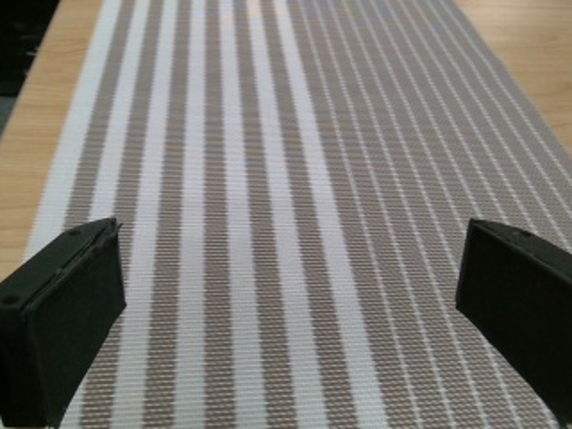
sensor-to-spot at [72, 168] distance	19.8 centimeters
the spot at [410, 186]/the spot at [469, 65] closer to camera	The spot at [410, 186]
real distance the spot at [435, 383] to the spot at [571, 93]	24.3 centimeters
the spot at [385, 376]/the spot at [571, 93] farther from lens	The spot at [571, 93]
